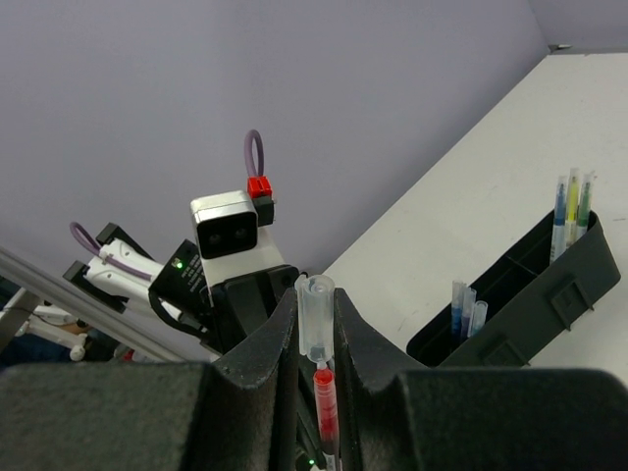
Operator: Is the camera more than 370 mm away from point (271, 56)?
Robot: yes
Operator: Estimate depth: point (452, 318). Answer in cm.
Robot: 42.8 cm
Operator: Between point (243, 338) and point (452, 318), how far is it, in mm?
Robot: 268 mm
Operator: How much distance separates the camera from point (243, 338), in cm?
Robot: 24.7 cm
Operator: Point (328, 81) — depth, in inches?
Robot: 28.1 in
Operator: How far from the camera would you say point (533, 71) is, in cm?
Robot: 77.9 cm
